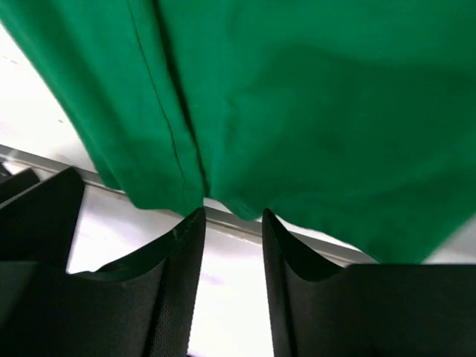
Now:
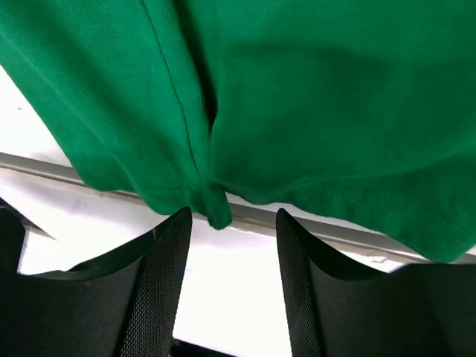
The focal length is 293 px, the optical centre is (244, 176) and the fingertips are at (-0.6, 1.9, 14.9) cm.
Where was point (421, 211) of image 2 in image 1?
[384, 227]
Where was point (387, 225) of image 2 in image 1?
[356, 238]
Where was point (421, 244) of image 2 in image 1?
[386, 257]
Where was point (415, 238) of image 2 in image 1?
[379, 251]
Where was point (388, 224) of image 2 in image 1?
[358, 237]
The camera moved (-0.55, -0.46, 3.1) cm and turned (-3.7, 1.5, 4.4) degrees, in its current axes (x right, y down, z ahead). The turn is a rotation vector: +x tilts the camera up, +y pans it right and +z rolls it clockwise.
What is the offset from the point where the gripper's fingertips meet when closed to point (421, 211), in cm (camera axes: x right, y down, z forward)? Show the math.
Same point in image 1: (384, 227)
Lens distortion: small
Without the rotation = (384, 227) rotated by (3.7, -1.5, -4.4) degrees = (376, 197)
Parallax in x = 376 - 421 = -45 px
Pixels from centre = 376 - 244 = 132 px
Depth = (focal length * move right - pixels from centre * move ahead) / parallax = (293 * (-0.55) - 132 * 3.1) / (-45) = (-161.15 - 409.2) / (-45) = -570.35 / (-45) = 12.7 cm
Right of the camera = (x - centre x) * depth / focal length = (421 - 244) * 12.7 / 293 = 7.7 cm
Down from the camera = (y - centre y) * depth / focal length = (211 - 176) * 12.7 / 293 = 1.5 cm
From the fingertips = (right, down, depth) - fingertips = (7.7, 1.5, 12.7) - (-0.6, 1.9, 14.9) = (8.3, -0.4, -2.2) cm
Between the fingers? no
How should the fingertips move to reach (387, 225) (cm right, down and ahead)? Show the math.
Same point in image 1: (356, 238)
Lens distortion: small
Without the rotation = (356, 238) rotated by (3.7, -1.5, -4.4) degrees = (350, 210)
Parallax in x = 350 - 387 = -37 px
Pixels from centre = 350 - 244 = 106 px
Depth = (focal length * move right - pixels from centre * move ahead) / parallax = (293 * (-0.55) - 106 * 3.1) / (-37) = (-161.15 - 328.6) / (-37) = -489.75 / (-37) = 13.2 cm
Right of the camera = (x - centre x) * depth / focal length = (387 - 244) * 13.2 / 293 = 6.4 cm
Down from the camera = (y - centre y) * depth / focal length = (225 - 176) * 13.2 / 293 = 2.2 cm
From the fingertips = (right, down, depth) - fingertips = (6.4, 2.2, 13.2) - (-0.6, 1.9, 14.9) = (7.0, 0.3, -1.7) cm
Between the fingers? no
